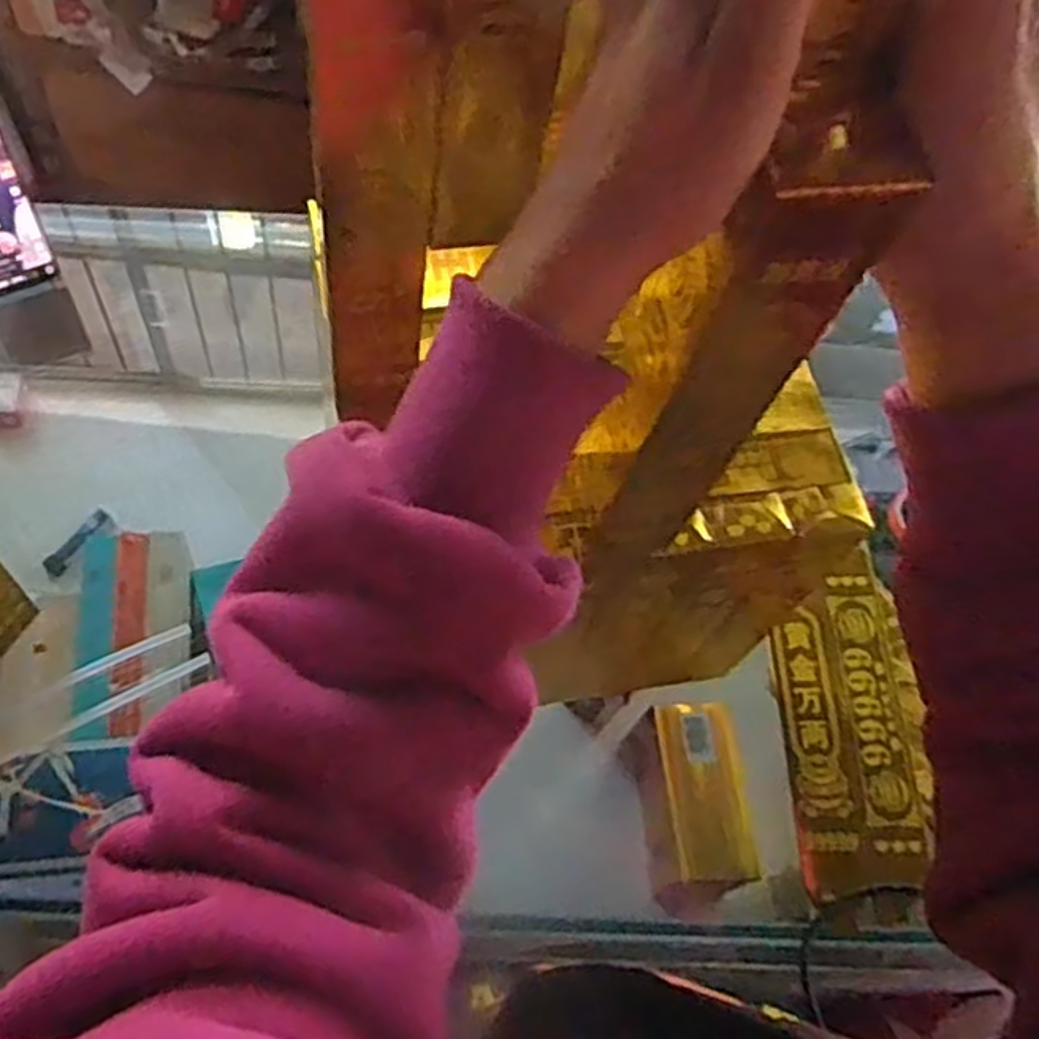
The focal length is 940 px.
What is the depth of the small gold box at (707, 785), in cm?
78.2
